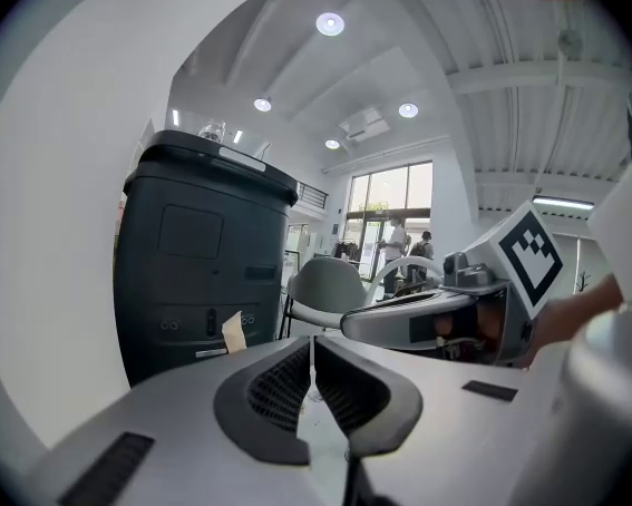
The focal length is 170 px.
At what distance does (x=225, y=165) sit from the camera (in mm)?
368

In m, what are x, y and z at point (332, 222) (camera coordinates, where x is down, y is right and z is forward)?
(-1.277, 0.697, 6.918)

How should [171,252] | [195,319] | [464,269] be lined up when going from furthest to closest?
[195,319] > [171,252] > [464,269]

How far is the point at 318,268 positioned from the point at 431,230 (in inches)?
181.00

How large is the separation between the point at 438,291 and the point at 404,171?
6262 mm

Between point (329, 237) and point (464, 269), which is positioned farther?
point (329, 237)

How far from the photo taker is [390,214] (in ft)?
17.604

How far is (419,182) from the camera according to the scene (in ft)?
15.121

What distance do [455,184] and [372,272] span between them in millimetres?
3649

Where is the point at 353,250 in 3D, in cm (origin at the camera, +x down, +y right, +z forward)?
(-10.1, 136.4, 598.5)

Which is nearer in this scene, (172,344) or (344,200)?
(172,344)

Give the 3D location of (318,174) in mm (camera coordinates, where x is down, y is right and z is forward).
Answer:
(-3266, 104, 6615)

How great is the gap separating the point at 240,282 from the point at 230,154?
352 mm

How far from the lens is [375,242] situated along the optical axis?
570.4 centimetres

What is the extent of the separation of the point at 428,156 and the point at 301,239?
5444 mm

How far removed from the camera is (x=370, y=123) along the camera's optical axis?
430.5cm

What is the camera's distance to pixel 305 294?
84.2 cm

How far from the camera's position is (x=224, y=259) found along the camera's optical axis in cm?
43.2

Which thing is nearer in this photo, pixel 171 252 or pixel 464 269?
pixel 464 269

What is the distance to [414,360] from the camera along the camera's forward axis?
64 millimetres

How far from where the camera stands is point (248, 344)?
50.5cm

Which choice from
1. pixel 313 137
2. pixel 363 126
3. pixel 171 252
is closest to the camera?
pixel 171 252

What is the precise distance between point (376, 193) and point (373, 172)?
2.762 ft
